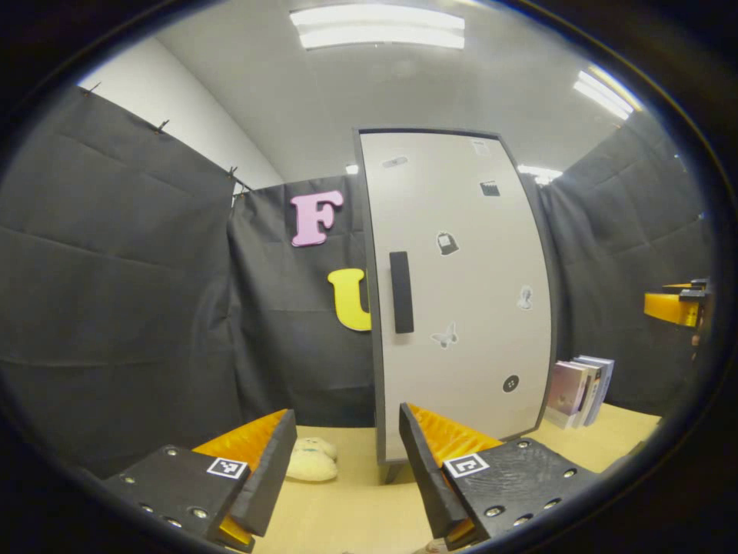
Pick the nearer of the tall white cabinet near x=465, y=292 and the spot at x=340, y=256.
The tall white cabinet near x=465, y=292, by the look of it.
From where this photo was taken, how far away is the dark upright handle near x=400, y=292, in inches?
Around 19.3 inches.
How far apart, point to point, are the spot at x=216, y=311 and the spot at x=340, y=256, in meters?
Roughly 0.699 meters in a straight line.
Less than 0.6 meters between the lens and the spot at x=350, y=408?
Nope
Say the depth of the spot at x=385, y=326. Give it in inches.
It's 19.2 inches away.
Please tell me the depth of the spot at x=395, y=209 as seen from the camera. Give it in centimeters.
It's roughly 53.1 centimeters from the lens.
